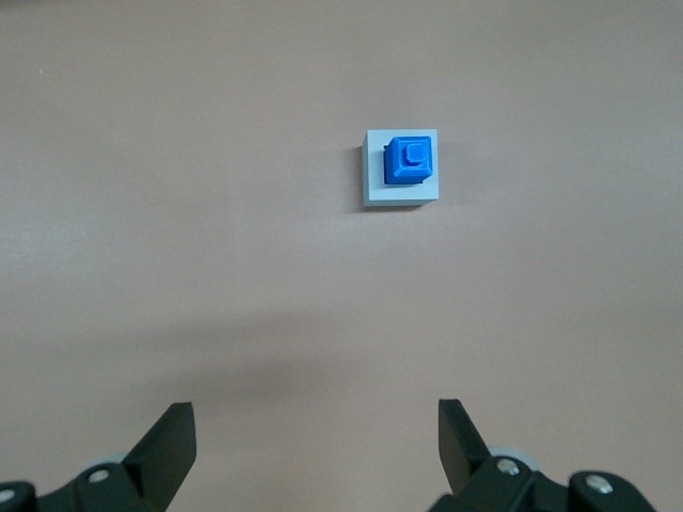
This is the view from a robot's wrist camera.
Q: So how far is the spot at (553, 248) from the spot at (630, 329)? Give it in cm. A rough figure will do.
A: ~18 cm
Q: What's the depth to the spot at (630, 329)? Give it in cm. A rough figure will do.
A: About 63 cm from the camera.
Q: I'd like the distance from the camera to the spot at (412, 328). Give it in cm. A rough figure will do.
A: The spot at (412, 328) sits about 61 cm away.
